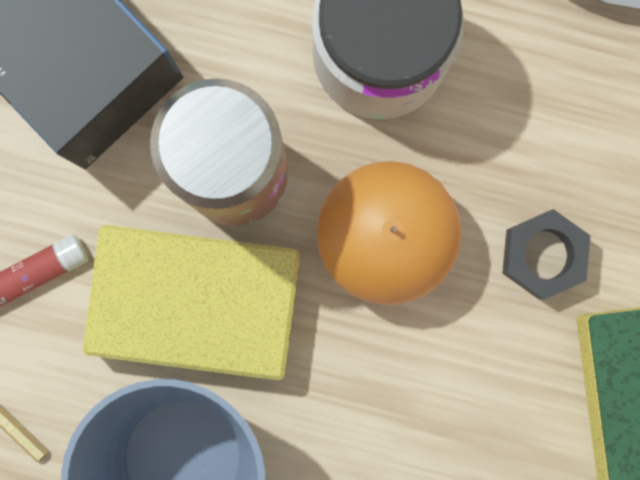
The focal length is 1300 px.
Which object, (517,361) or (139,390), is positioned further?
(517,361)

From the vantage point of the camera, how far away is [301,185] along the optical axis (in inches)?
25.81

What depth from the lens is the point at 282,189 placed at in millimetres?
626

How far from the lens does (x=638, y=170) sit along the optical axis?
657 mm

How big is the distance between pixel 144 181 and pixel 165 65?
0.074m

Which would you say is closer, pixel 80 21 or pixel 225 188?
pixel 225 188

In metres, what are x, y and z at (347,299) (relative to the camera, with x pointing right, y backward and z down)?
(0.014, -0.653, 0.030)

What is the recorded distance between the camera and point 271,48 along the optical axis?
25.92 inches

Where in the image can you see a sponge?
[191, 302]

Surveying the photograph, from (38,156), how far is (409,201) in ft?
0.637

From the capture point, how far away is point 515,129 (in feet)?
2.156

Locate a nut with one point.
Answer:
[572, 245]

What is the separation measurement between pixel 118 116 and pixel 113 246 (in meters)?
0.062

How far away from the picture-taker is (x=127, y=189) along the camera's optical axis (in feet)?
2.149

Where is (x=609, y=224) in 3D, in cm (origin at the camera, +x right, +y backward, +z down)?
(14.6, -65.5, -0.8)

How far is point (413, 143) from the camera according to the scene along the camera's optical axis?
25.86 inches

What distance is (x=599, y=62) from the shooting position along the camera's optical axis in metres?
0.659

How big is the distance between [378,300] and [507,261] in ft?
0.237

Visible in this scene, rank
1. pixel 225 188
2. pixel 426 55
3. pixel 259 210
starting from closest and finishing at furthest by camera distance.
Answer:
1. pixel 225 188
2. pixel 426 55
3. pixel 259 210
